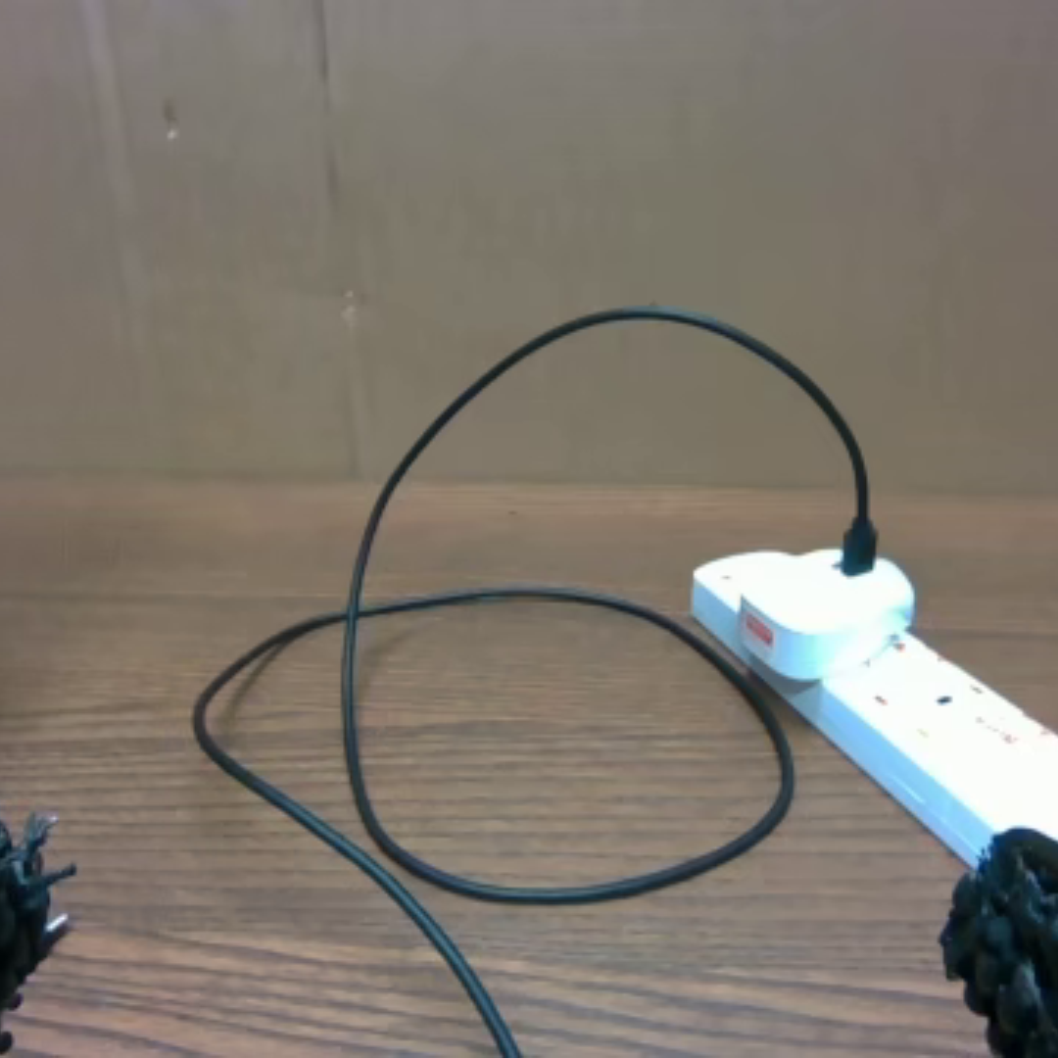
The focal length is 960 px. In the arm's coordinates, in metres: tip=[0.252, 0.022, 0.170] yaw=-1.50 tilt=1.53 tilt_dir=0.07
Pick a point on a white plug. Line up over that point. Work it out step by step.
White plug: pixel (809, 612)
Spot straight below the gripper: below the image
Offset right in the image ≈ 0.114 m
Offset up in the image ≈ 0.260 m
Image right, in the arm's axes = (cos(yaw), sin(yaw)) = (cos(-1.50), sin(-1.50)) = (0.071, -0.997)
Image up, in the arm's axes = (-sin(yaw), cos(yaw)) = (0.997, 0.071)
Move = offset right × image right + offset up × image up = 0.114 × (0.071, -0.997) + 0.260 × (0.997, 0.071) = (0.267, -0.095) m
Target = tip + move = (0.252, 0.022) + (0.267, -0.095) = (0.519, -0.073) m
Distance to move = √(0.267² + (-0.095)²) = 0.283 m
Lined up before moving (within 0.02 m)? 0.283 ≥ 0.02, so no
